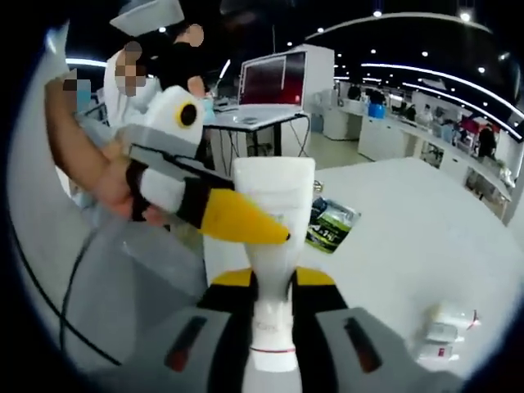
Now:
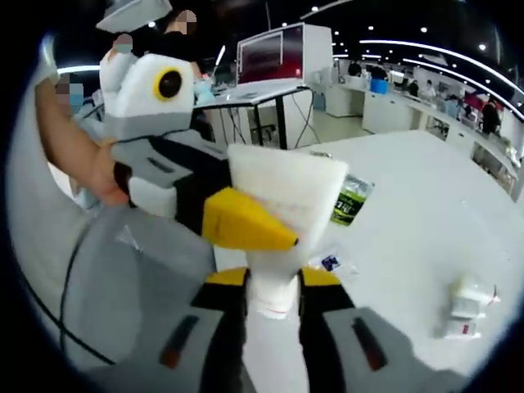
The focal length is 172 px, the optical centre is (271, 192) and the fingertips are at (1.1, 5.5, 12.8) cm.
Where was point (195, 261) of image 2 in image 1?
[187, 275]
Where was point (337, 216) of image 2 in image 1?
[322, 244]
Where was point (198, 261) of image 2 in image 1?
[190, 275]
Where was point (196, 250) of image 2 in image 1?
[188, 265]
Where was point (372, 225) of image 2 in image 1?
[355, 253]
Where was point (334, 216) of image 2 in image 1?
[319, 243]
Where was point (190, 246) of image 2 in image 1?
[183, 259]
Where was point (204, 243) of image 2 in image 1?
[196, 257]
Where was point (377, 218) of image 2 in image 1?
[361, 245]
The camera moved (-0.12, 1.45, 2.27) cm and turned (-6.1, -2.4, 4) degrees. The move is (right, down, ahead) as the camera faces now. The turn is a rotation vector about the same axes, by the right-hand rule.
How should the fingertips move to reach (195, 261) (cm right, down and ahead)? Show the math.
In image 1: (187, 275)
Lens distortion: too large to triangulate
Estimated depth: about 22.4 cm
Right of the camera: about -11.5 cm
Down from the camera: about 10.4 cm
From the fingertips = (right, down, depth) - fingertips = (-11.5, 10.4, 22.4) - (1.1, 5.5, 12.8) = (-12.6, 4.9, 9.6) cm
Between the fingers? no
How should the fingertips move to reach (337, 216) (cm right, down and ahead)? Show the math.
In image 1: (322, 244)
Lens distortion: small
Without the rotation = (322, 244) rotated by (6.1, 2.4, -4) degrees = (331, 221)
Disparity in x = 331 - 337 = -6 px, too small to triangulate
Estimated depth: about 28.4 cm
Right of the camera: about 11.5 cm
Down from the camera: about 4.3 cm
From the fingertips = (right, down, depth) - fingertips = (11.5, 4.3, 28.4) - (1.1, 5.5, 12.8) = (10.4, -1.2, 15.6) cm
Between the fingers? no
